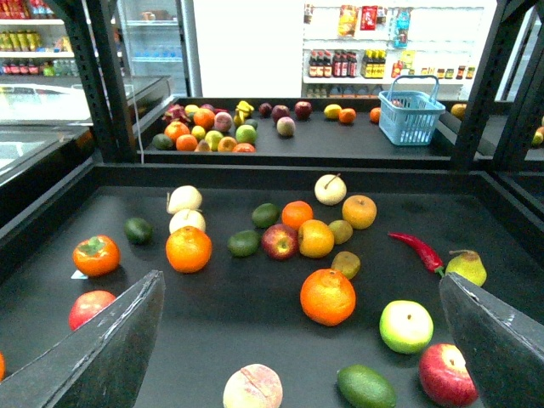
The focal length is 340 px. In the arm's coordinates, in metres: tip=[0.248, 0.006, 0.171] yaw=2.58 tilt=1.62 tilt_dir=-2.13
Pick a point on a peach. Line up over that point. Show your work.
Peach: pixel (252, 386)
Where the gripper would land: below the picture
Error right in the picture ≈ -0.042 m
Error up in the picture ≈ 0.209 m
Picture right, in the arm's axes = (cos(yaw), sin(yaw)) = (cos(2.58), sin(2.58)) = (-0.846, 0.533)
Picture up, in the arm's axes = (-sin(yaw), cos(yaw)) = (-0.533, -0.846)
Move = error right × picture right + error up × picture up = -0.042 × (-0.846, 0.533) + 0.209 × (-0.533, -0.846) = (-0.076, -0.199) m
Goal = tip + move = (0.248, 0.006) + (-0.076, -0.199) = (0.172, -0.193) m
Length of the move = √((-0.076)² + (-0.199)²) = 0.213 m
Lined up before the move (within 0.02 m)? 0.213 ≥ 0.02, so no
